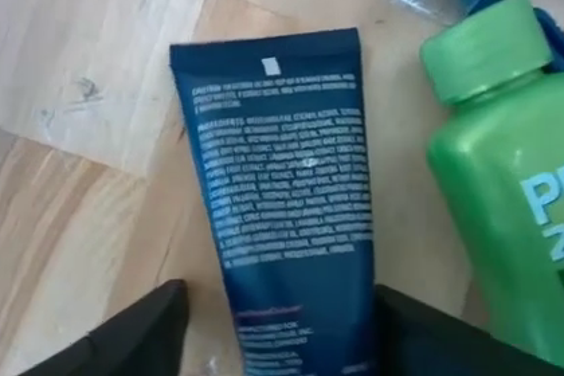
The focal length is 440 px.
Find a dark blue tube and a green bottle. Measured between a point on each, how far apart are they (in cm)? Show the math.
Dark blue tube: at (269, 90), depth ≈ 9.4 cm
Green bottle: at (529, 157), depth ≈ 9.1 cm
Gap in the image plane ≈ 5.7 cm
Depth gap = 9.4 − 9.1 = 0.3 cm
Straight-line distance = √(gap in the image plane² + depth gap²) = √(5.7² + 0.3²) = 5.7 cm
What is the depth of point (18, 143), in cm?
11.5
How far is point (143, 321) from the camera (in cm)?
8.1
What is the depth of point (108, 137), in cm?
11.8
